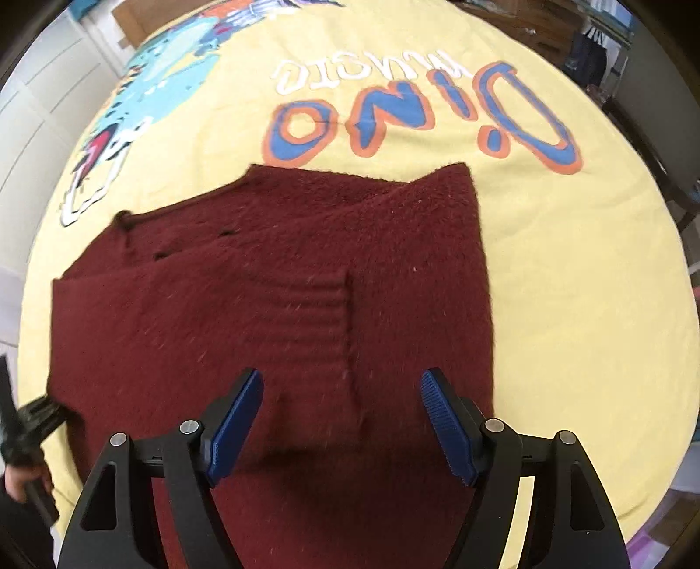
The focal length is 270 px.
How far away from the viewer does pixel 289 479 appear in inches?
5.71

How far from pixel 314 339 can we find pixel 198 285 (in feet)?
0.333

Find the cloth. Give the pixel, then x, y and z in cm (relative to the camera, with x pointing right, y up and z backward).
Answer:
[568,263], at (17.5, 2.9, -15.7)

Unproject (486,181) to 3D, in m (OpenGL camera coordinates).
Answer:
(0.113, 0.095, -0.180)

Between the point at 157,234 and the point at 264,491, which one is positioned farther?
the point at 157,234

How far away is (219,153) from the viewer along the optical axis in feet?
0.761

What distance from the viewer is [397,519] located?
0.130 metres

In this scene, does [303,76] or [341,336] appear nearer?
[341,336]

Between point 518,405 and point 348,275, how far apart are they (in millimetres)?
143

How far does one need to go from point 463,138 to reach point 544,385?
0.693 feet

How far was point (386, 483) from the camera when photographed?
0.451ft

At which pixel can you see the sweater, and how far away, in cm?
[271, 307], 17.3 cm

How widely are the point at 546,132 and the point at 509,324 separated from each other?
0.762 feet

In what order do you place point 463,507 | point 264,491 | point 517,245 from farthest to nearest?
point 517,245
point 264,491
point 463,507

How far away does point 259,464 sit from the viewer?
0.148 metres

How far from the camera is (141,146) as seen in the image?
0.283m

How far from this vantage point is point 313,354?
0.162m

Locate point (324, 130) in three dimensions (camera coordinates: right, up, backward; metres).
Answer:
(-0.020, 0.158, -0.217)

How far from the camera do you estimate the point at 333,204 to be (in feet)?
0.596
